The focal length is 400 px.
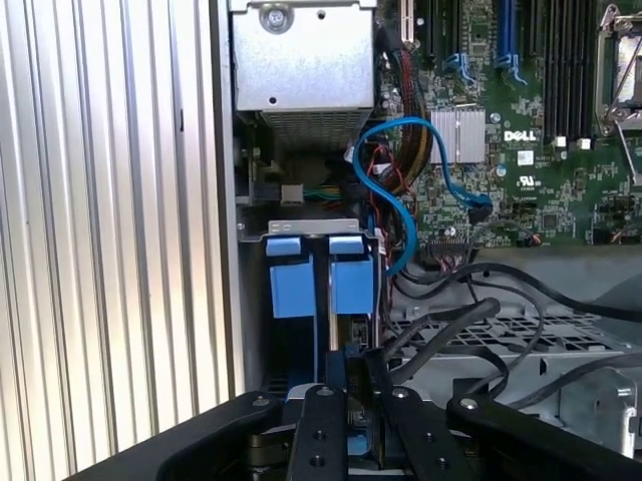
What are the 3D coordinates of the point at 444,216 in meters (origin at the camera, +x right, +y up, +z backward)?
(0.104, 0.024, -0.332)

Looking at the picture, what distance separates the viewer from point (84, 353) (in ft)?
1.13

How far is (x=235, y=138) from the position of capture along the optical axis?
182 mm

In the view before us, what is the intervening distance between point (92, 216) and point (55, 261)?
0.167 ft

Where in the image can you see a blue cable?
(406, 219)

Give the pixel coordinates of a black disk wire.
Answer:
[442, 326]

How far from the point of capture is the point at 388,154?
0.932 feet

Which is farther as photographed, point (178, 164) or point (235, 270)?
point (178, 164)

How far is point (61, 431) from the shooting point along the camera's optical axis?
13.68 inches

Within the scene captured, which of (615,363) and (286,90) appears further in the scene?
(615,363)

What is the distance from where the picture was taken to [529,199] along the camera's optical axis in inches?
13.12

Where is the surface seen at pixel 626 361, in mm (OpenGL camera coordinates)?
(178, -67, -228)

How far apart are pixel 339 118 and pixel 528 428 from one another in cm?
15.6

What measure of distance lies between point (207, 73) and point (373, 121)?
0.472ft

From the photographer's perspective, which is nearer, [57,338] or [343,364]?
[343,364]

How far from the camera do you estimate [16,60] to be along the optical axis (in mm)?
321

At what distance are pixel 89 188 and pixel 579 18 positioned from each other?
0.42m

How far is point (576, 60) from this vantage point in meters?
0.32

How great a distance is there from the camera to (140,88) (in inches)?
12.84
